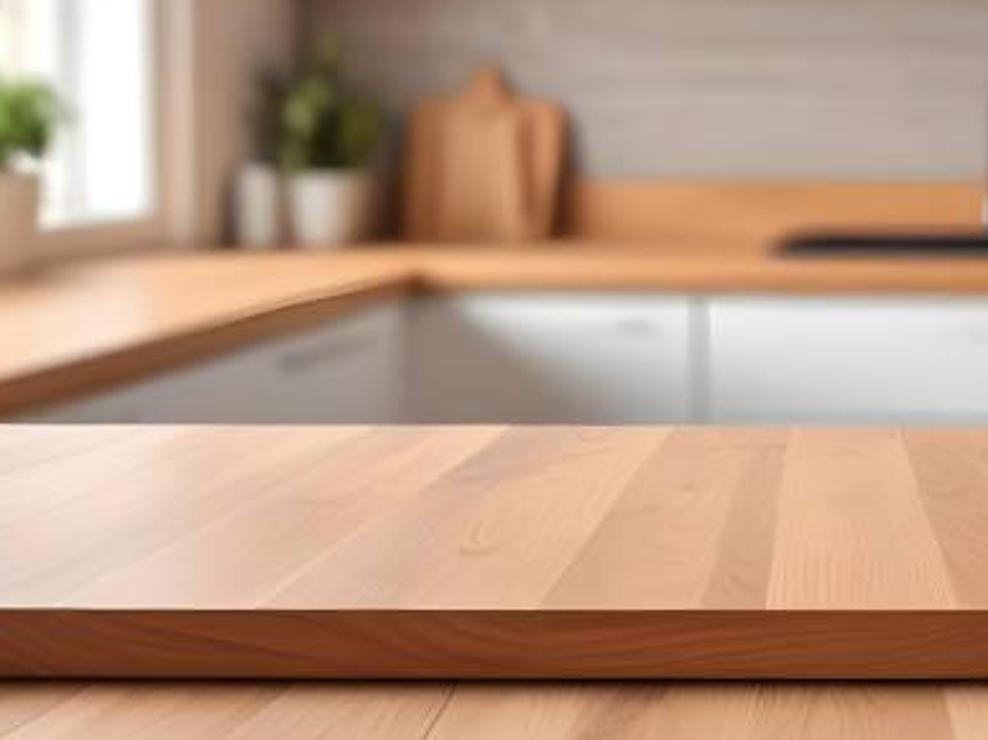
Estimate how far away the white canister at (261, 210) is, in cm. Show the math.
Edges: (256, 161), (259, 249)
Real size ≈ 16.7 cm
Size in pixels = sqrt((259 - 256)^2 + (249 - 161)^2) = 88 px
Focal length ≈ 2050 px
Depth = focal length * real size / size in pixels = 2050 * 16.7 / 88 = 389.0 cm
